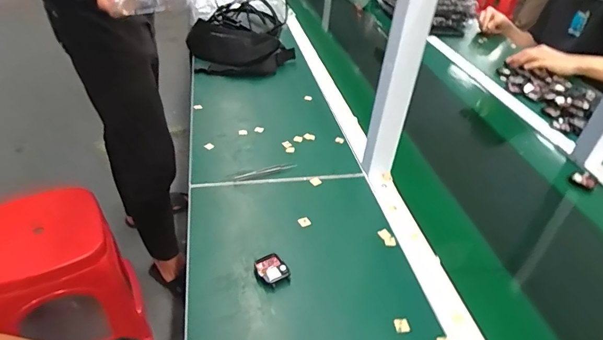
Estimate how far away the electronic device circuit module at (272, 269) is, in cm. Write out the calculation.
Edges: (256, 277), (286, 264)
Actual size parallel to the image plane ≈ 4.2 cm
Apparent size = √((286 − 256)² + (277 − 264)²) = 33 px
Focal length ≈ 410 px
Depth = focal length × actual size ÷ apparent size = 410 × 4.2 ÷ 33 = 52.2 cm
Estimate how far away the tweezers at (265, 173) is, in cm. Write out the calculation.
Edges: (233, 179), (295, 164)
Actual size parallel to the image plane ≈ 11.0 cm
Apparent size = √((295 − 233)² + (179 − 164)²) = 64 px
Depth = focal length × actual size ÷ apparent size = 410 × 11.0 ÷ 64 = 70.5 cm
